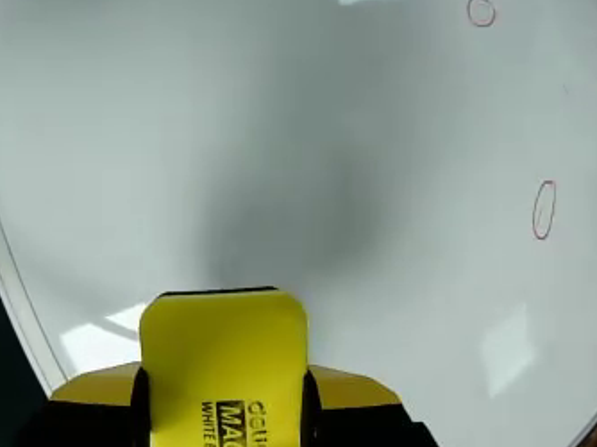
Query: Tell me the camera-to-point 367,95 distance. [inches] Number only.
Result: 8.4
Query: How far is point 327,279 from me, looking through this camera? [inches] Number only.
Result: 8.1
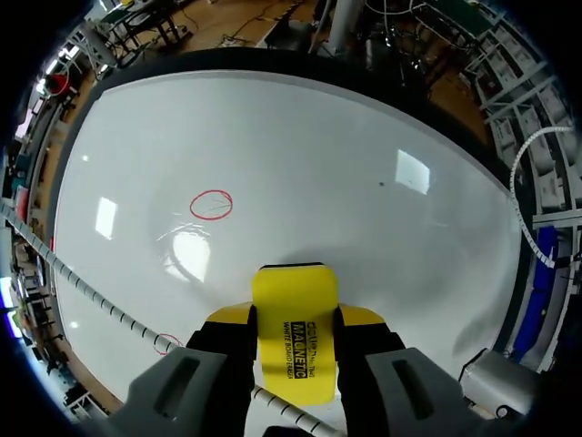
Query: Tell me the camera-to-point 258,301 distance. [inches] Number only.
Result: 3.7
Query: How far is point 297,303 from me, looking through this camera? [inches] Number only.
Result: 3.7
